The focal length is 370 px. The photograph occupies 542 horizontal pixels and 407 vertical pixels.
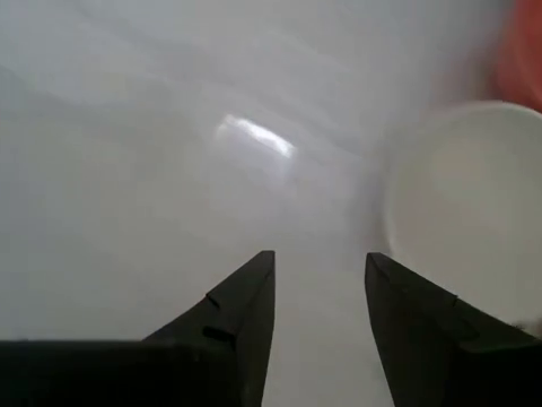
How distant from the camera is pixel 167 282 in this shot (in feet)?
0.922

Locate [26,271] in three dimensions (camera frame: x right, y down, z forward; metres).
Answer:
(-0.184, 0.052, 0.280)

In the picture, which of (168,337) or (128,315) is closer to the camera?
(168,337)

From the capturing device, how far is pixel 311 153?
0.288 m

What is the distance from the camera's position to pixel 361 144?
290 mm

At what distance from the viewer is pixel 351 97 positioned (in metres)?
0.292

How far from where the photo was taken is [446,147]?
28.9cm

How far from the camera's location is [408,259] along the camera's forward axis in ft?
0.926

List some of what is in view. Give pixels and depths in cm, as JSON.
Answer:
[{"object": "cream bowl", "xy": [498, 209], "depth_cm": 28.7}]

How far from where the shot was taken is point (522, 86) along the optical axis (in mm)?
265

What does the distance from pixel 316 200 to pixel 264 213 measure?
0.042m

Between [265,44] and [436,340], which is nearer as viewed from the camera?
[436,340]

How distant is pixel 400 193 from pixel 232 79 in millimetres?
160

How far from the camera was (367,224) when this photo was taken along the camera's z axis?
0.939 ft

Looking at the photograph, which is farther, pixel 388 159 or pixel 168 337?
pixel 388 159

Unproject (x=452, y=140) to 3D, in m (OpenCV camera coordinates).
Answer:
(0.145, -0.050, 0.288)

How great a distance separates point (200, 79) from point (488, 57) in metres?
0.235

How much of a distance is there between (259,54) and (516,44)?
191 mm
